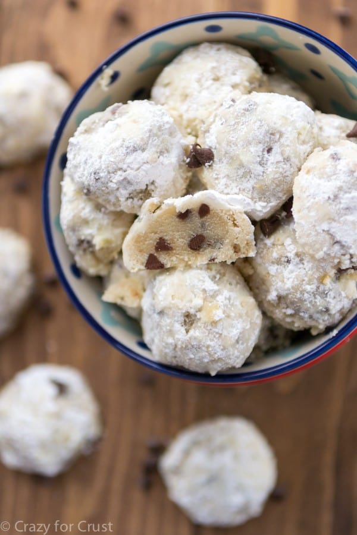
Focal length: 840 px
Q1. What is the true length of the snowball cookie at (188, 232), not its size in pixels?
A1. 39 mm

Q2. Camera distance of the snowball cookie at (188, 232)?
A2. 254 mm

